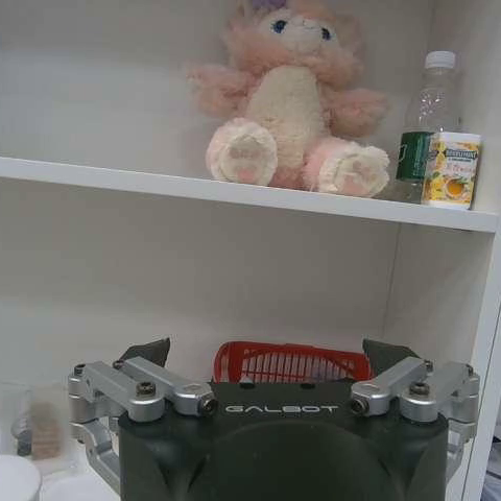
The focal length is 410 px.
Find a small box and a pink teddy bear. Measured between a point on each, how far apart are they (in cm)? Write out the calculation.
Small box: pixel (453, 157), depth ≈ 41.8 cm
Pink teddy bear: pixel (286, 101), depth ≈ 47.7 cm
Offset in the image plane ≈ 18.4 cm
Depth offset = 47.7 - 41.8 = 5.9 cm
Straight-line distance = √(offset in the image plane² + depth offset²) = √(18.4² + 5.9²) = 19.3 cm
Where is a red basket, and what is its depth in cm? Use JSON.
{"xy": [260, 362], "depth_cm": 63.3}
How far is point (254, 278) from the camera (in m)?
0.629
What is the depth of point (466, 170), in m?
0.419
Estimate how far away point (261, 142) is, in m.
0.392
